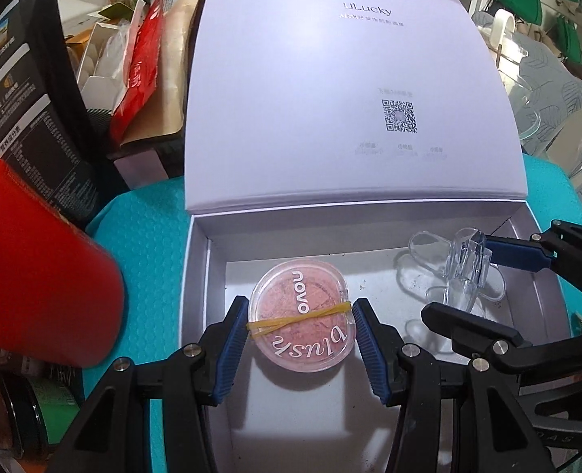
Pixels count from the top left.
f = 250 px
> how far the surface at column 253, row 358 from the surface at column 137, row 52
Give it in mm.
around 226 millimeters
> Along the viewing direction, how far away is the surface at column 253, row 358, in mm?
around 131 millimeters
> I need to know: is the surface at column 463, row 222 over 200 millimeters from the camera? Answer yes or no.
no
